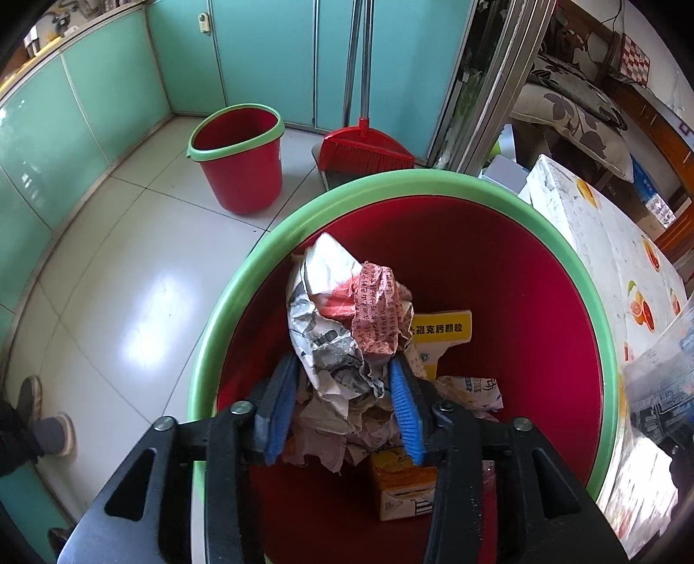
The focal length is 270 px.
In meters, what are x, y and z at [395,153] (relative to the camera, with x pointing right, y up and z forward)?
(0.147, 0.360, 0.658)

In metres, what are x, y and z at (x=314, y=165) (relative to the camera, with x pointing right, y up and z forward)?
(-0.090, 0.390, 0.808)

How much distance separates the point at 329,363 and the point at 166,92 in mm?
1470

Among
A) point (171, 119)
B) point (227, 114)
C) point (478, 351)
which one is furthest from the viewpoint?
point (171, 119)

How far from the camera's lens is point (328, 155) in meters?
0.661

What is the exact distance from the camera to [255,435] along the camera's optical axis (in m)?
0.067

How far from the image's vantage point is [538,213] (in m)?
0.125

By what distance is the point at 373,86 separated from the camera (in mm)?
627

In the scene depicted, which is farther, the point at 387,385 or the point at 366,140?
the point at 366,140

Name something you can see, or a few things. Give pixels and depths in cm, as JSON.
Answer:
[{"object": "small carton", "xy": [404, 490], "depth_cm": 15.7}, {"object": "crumpled newspaper wad", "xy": [338, 313], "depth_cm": 10.1}, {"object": "yellow-labelled box", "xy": [443, 330], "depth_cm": 21.9}, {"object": "smaller red bucket", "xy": [239, 161], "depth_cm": 50.8}]

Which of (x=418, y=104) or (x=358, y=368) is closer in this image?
(x=358, y=368)

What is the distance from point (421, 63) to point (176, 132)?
1.050 metres

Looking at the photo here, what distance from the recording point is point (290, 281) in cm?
11.6

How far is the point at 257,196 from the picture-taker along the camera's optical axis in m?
0.656

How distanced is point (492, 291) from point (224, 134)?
73.3 centimetres

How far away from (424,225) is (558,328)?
0.407ft

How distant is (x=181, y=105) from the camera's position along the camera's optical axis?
2.910 ft

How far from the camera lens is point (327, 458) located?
0.141m
